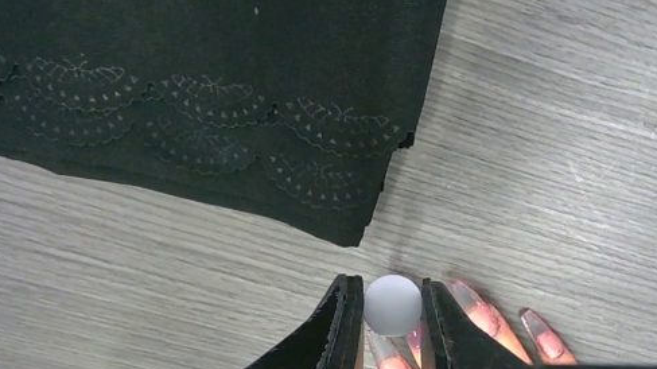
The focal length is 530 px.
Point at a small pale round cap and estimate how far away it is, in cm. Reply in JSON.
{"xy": [392, 298], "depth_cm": 15.2}
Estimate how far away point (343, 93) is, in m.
0.141
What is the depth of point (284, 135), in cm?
14.9
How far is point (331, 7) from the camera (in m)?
0.136
